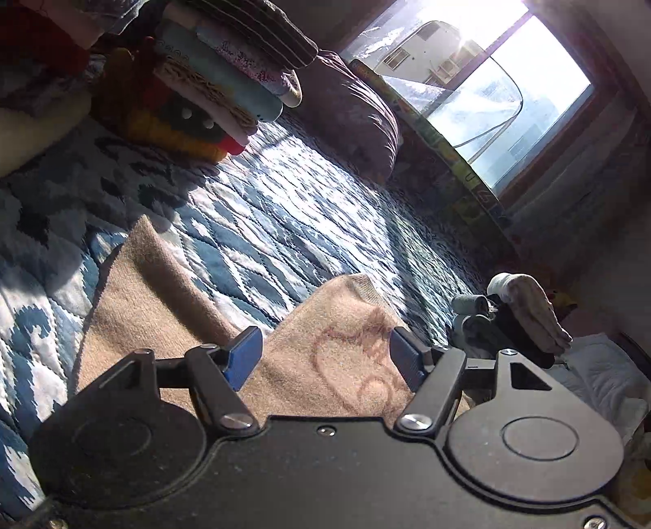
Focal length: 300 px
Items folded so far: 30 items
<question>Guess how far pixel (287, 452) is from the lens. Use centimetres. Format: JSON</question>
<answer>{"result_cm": 4.9}</answer>
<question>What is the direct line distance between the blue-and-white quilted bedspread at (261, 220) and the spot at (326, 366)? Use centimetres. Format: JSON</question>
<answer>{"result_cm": 19.5}</answer>
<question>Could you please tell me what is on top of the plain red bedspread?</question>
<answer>The bedspread is patterned blue and white, not plain red.</answer>
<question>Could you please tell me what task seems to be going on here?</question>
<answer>Folding laundry on a bed</answer>
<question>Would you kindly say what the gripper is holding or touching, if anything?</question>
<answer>The gripper's fingers appear to be touching a piece of tan fabric.</answer>
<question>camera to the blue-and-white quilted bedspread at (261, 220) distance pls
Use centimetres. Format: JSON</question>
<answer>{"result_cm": 35.8}</answer>
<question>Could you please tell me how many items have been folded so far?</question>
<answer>30 items</answer>
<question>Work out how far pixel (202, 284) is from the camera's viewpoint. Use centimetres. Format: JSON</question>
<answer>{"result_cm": 22.4}</answer>
